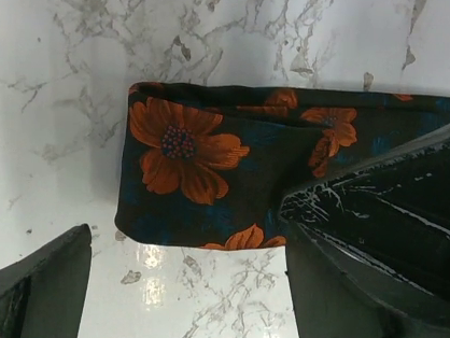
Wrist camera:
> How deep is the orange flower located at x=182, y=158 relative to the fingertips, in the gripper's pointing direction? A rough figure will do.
around 3 centimeters
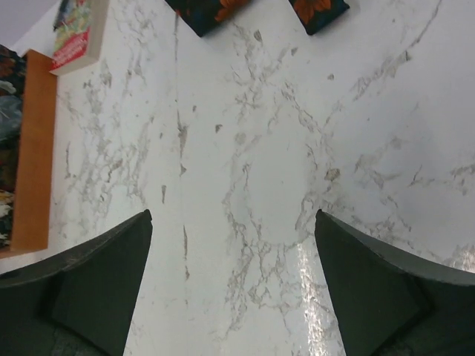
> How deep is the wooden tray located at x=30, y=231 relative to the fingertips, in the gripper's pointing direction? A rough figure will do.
around 14 centimeters
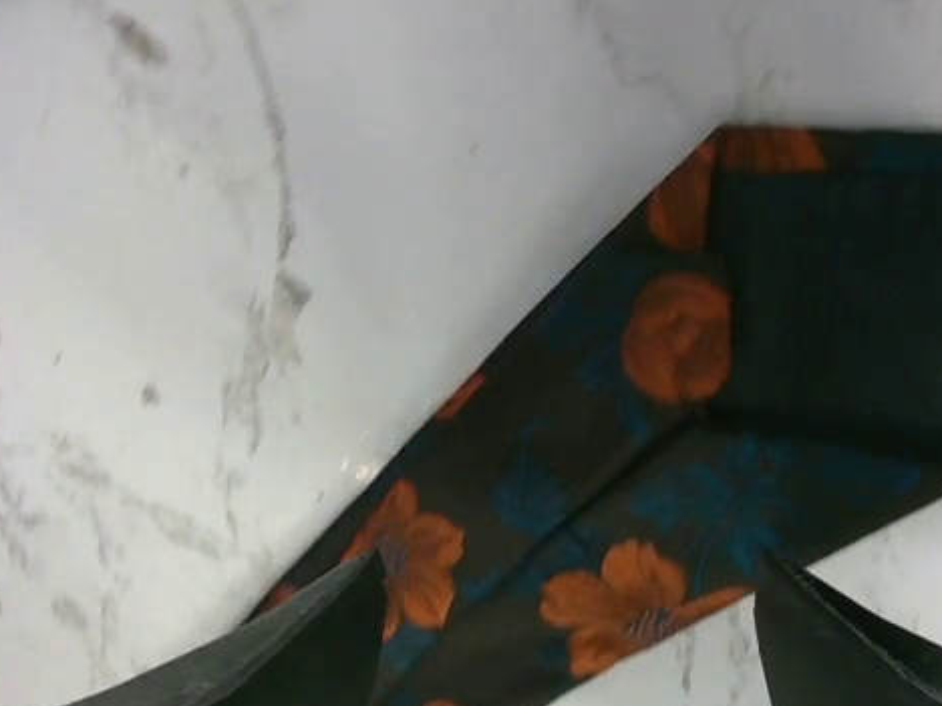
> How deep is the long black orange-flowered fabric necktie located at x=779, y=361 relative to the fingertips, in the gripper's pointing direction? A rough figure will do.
around 3 centimeters
